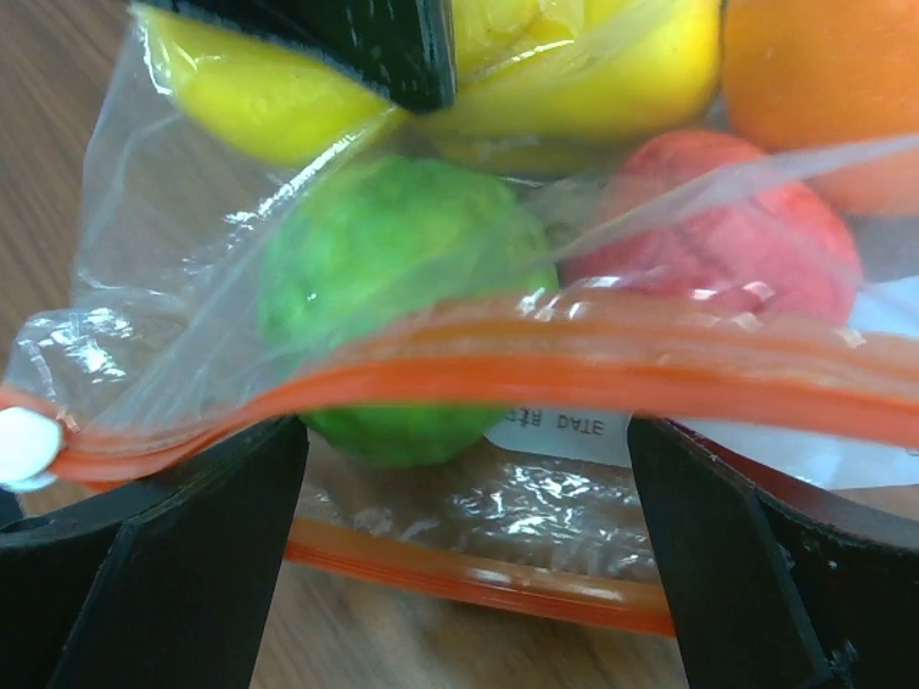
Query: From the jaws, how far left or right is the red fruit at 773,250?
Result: Should be 0.068m to the right.
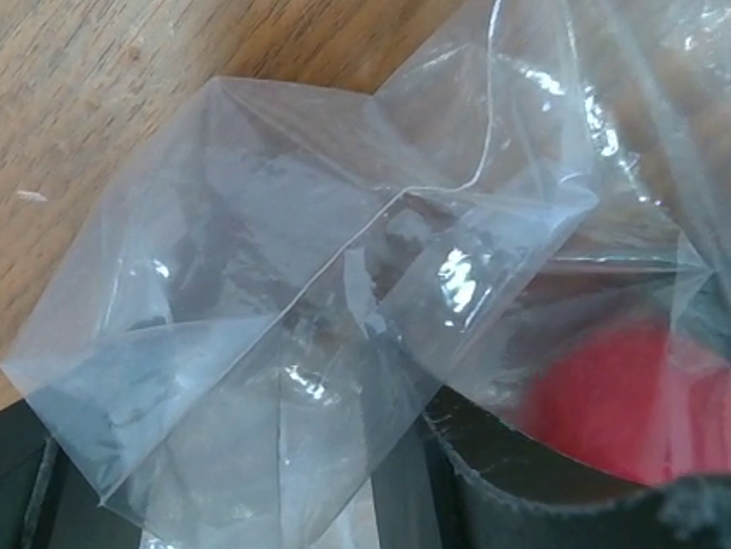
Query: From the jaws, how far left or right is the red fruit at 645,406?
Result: Should be 0.069m to the right.
